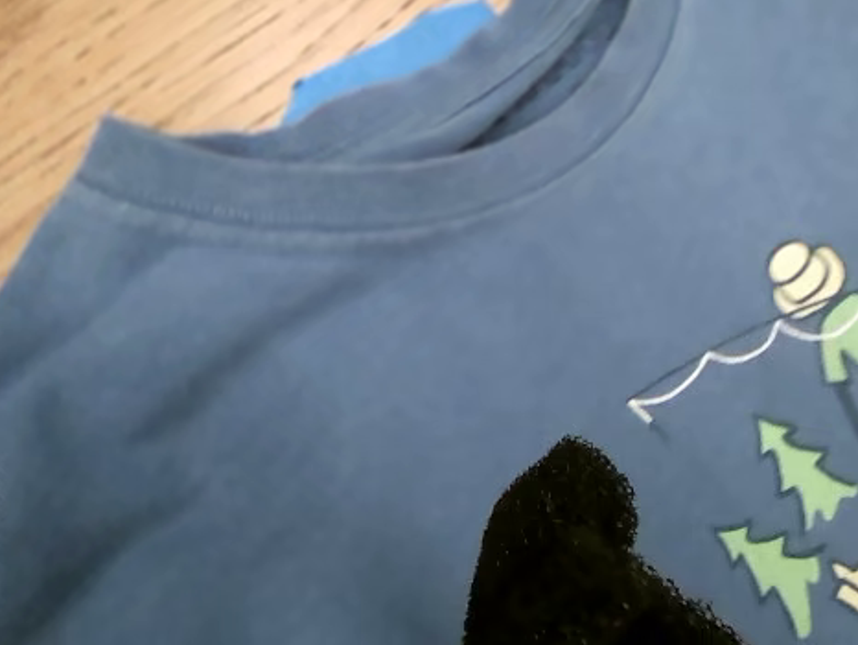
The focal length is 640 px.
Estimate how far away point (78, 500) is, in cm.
13.1
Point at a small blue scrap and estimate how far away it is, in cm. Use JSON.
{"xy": [387, 61], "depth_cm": 17.3}
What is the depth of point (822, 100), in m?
0.191
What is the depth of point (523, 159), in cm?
16.8
